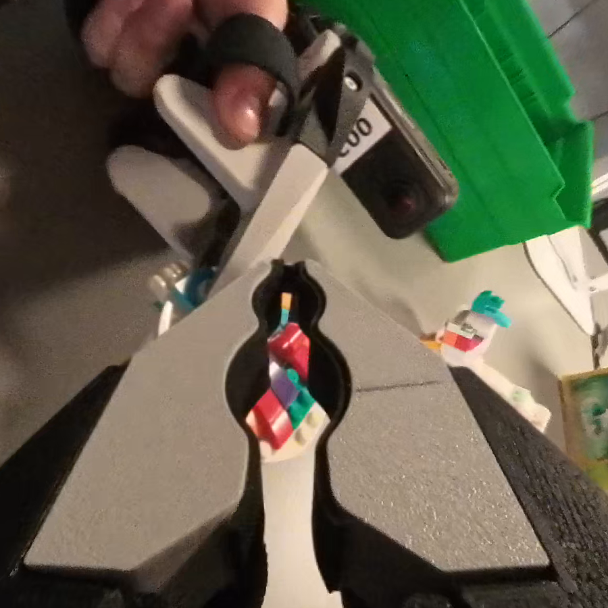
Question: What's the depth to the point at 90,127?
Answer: Approximately 225mm

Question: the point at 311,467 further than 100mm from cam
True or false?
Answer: True

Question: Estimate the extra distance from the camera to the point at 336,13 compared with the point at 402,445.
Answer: Approximately 270mm

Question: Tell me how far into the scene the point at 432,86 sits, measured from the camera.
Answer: Approximately 352mm

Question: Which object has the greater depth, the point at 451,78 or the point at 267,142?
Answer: The point at 451,78

